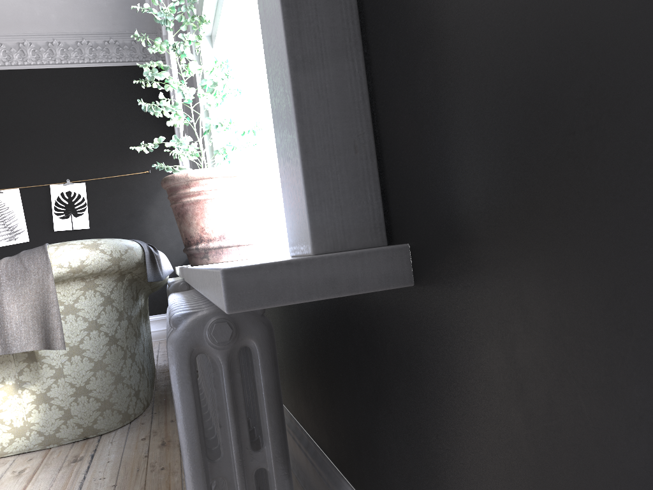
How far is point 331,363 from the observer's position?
1437 millimetres

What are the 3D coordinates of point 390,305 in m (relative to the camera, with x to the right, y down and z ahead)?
(0.11, 0.09, 1.00)

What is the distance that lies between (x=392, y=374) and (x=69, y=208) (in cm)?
682

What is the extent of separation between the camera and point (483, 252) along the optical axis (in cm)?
69

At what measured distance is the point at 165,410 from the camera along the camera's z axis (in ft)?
12.0

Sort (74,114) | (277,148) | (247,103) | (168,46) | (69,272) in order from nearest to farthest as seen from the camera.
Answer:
(277,148), (168,46), (247,103), (69,272), (74,114)

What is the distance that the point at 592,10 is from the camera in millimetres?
475

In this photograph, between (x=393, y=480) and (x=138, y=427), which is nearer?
(x=393, y=480)

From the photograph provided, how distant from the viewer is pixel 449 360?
2.65 feet

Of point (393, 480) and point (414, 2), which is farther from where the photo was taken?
point (393, 480)

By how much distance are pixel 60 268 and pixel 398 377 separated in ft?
8.32

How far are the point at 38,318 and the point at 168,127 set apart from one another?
15.8 feet

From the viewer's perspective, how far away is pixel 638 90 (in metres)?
0.44

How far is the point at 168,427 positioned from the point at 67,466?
0.59 m

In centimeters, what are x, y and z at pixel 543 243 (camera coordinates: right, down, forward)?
(22, -1, 57)

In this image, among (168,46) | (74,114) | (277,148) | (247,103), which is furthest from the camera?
(74,114)

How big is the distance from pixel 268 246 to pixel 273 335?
1298 millimetres

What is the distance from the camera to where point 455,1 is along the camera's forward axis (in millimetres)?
675

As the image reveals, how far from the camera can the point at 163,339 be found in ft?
23.7

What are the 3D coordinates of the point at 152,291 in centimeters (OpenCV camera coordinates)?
(-129, 26, 421)

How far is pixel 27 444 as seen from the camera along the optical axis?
3111 mm

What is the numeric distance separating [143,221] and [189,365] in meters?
6.31

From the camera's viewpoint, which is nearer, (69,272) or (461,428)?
(461,428)
